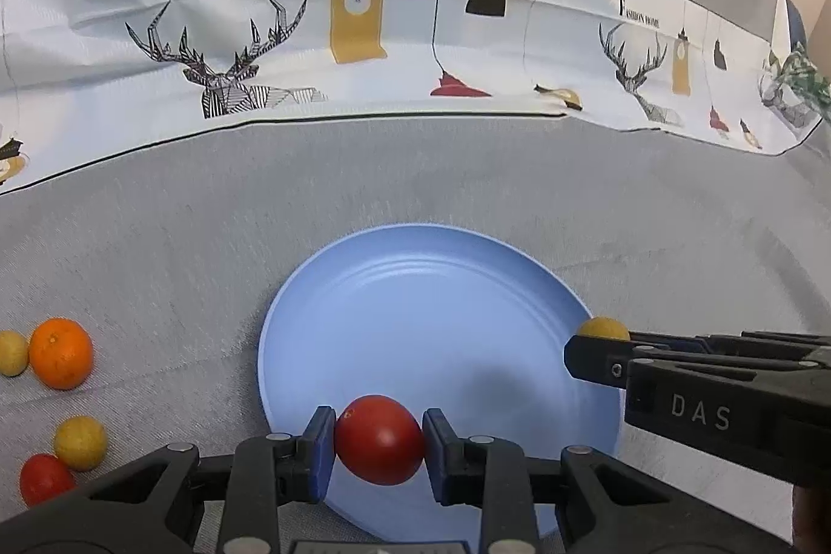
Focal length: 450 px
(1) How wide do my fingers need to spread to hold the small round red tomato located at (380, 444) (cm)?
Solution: 3.0 centimeters
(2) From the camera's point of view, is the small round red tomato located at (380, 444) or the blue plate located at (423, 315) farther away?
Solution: The blue plate
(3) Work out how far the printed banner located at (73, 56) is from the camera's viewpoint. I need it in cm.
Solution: 30.8 centimeters
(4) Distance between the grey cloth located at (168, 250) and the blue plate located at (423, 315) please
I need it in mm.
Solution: 167 millimeters
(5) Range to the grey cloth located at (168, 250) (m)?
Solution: 0.264 meters
